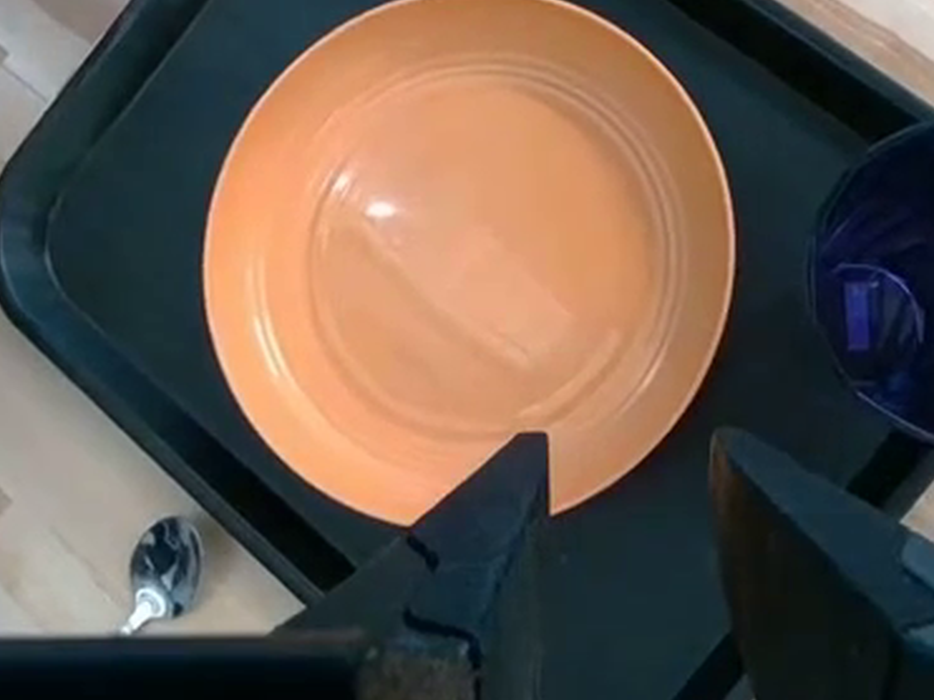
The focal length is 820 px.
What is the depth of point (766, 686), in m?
0.086
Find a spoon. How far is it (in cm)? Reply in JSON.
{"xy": [169, 557], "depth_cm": 40.4}
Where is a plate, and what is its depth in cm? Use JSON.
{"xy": [472, 237], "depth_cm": 40.4}
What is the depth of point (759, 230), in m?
0.386
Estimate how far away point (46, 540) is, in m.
0.433
